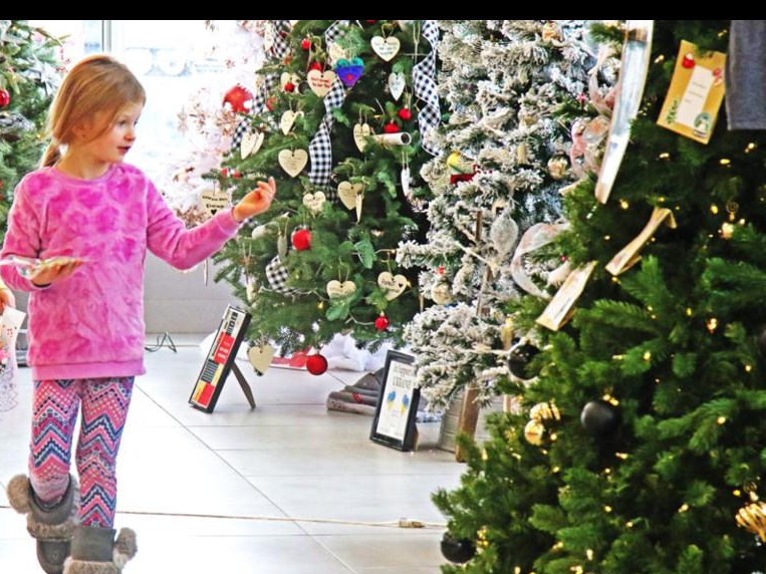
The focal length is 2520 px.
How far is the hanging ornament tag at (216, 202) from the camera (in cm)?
1200.6
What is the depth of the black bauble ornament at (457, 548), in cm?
569.1
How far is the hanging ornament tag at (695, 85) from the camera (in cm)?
506.1
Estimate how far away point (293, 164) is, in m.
11.24
